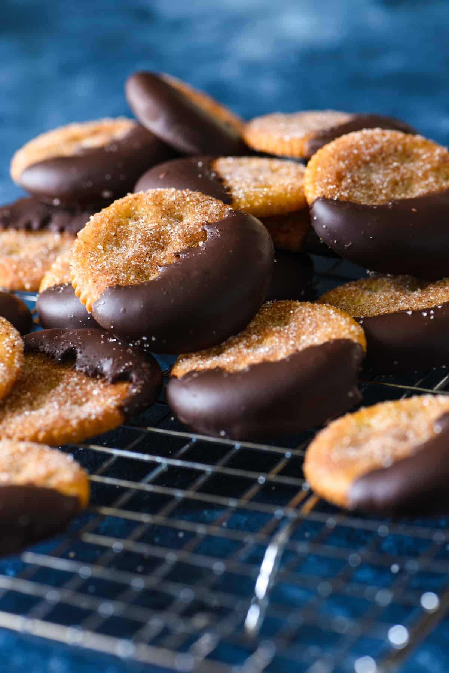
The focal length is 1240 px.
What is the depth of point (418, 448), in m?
0.248
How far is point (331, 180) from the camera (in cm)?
31.2
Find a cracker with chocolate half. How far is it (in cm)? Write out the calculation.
Pixel: (173, 270)
Endpoints: (70, 266), (272, 272)
Span in the image = √((272 − 70)² + (272 − 266)²) = 202 px
Physical span ≈ 4.7 cm
Distance = focal length × physical span / span in the image = 1240 × 4.7 / 202 = 28.9 cm
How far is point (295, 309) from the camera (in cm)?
29.7
